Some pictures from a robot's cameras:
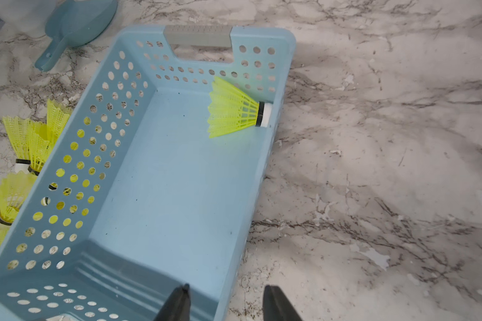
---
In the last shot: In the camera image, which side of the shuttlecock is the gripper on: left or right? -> Right
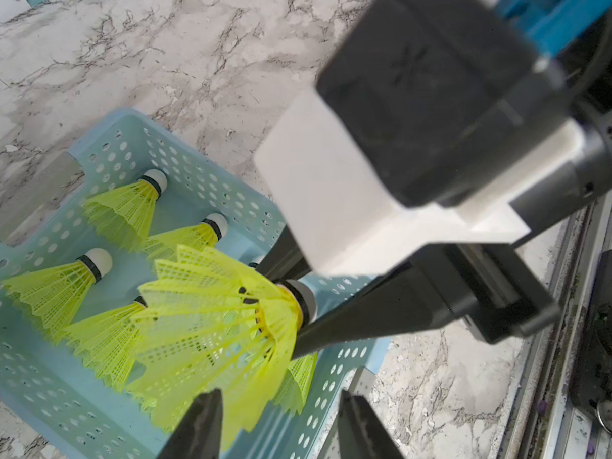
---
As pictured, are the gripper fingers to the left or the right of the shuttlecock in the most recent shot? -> Right
